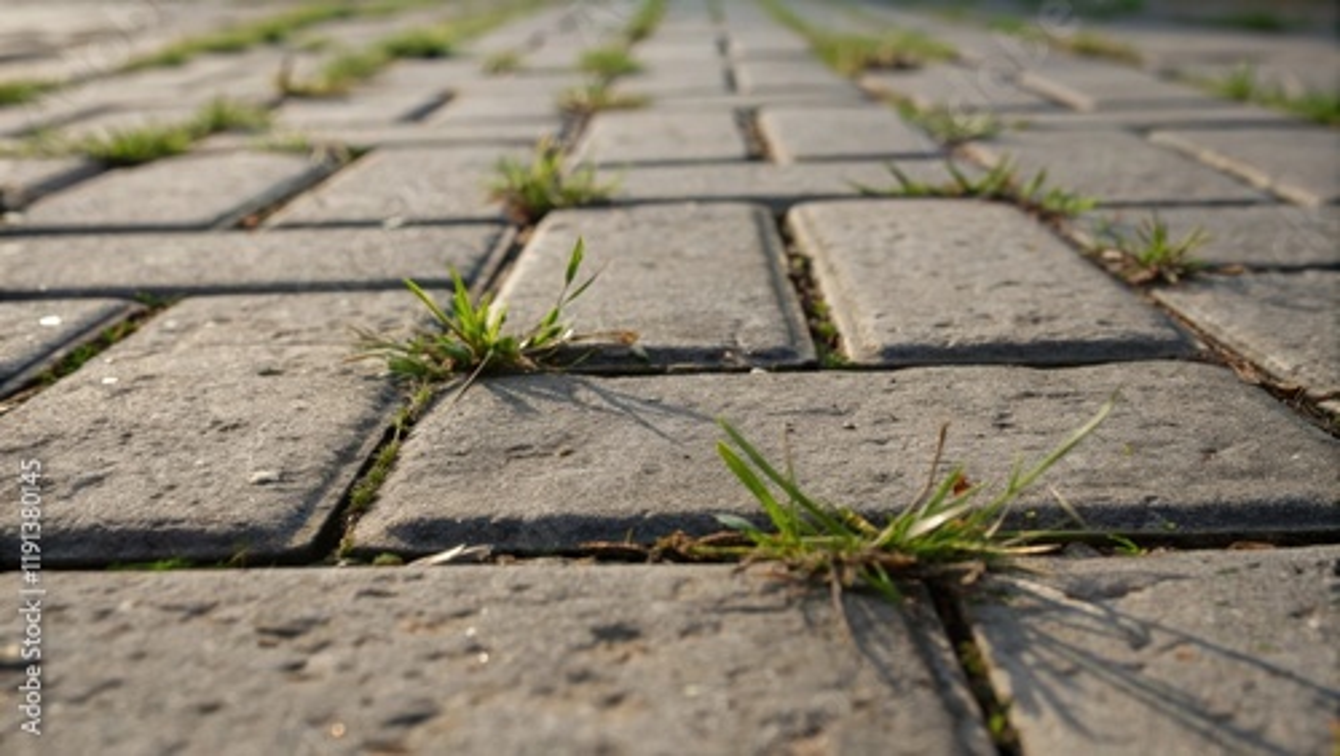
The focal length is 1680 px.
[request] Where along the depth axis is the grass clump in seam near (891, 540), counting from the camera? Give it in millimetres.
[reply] 346 mm
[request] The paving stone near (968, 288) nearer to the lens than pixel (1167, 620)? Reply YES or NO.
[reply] NO
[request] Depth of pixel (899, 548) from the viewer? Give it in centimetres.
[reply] 34.7 cm
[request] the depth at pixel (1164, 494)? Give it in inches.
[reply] 14.6 in
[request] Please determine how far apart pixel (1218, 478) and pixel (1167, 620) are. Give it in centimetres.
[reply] 5.8 cm
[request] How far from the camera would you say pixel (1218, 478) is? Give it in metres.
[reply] 0.377 m
